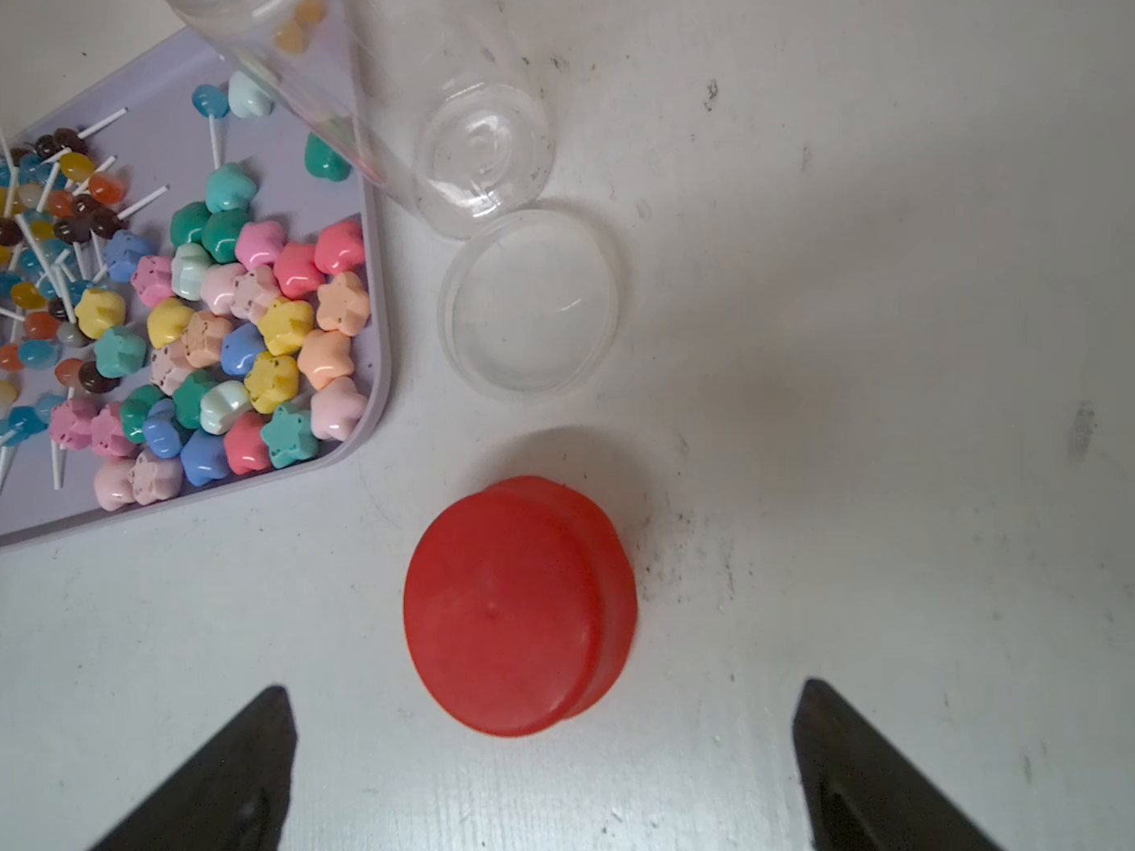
Question: The tray among pastel star-shaped candies located at (243, 336) — depth? Tell me briefly.
Answer: About 23.2cm.

Question: The red lid located at (515, 607) — depth? Tell me briefly.
Answer: About 15.7cm.

Question: How wide does the hand have to open to take the red lid located at (515, 607)? Tell me briefly.
Answer: Somewhere near 7.2cm.

